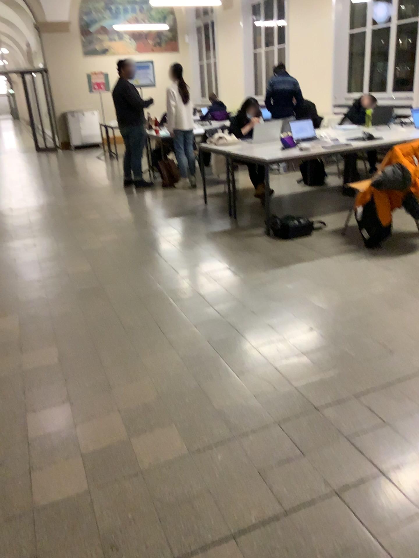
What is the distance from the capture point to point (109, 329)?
9.55 feet

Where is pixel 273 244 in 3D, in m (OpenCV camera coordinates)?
(0.58, -0.26, 4.21)

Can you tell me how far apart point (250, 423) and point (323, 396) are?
376mm

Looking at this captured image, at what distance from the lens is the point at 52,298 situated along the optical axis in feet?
11.3

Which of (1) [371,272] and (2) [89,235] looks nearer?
(1) [371,272]

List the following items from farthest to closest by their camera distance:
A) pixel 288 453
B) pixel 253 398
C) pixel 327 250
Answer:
pixel 327 250, pixel 253 398, pixel 288 453

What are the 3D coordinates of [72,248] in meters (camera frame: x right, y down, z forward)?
(-1.33, -0.24, 4.53)

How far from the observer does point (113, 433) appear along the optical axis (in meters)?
2.01

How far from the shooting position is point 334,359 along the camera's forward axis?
2408 mm

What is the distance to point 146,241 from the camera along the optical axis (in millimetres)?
4539

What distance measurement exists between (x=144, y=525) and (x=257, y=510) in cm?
39

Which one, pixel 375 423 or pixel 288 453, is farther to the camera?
pixel 375 423

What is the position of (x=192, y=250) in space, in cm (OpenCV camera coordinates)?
(-15, -20, 420)

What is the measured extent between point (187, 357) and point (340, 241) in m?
2.20

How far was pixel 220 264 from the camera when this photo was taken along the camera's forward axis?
3.84 metres

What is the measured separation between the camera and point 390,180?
3693mm

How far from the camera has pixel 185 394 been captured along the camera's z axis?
222 cm

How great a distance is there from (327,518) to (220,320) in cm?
148

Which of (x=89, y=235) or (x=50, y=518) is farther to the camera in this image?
(x=89, y=235)

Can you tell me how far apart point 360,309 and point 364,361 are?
598 mm

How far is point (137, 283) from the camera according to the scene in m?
3.58

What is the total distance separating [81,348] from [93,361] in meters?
0.19

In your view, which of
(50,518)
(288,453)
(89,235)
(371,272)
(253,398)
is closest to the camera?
(50,518)
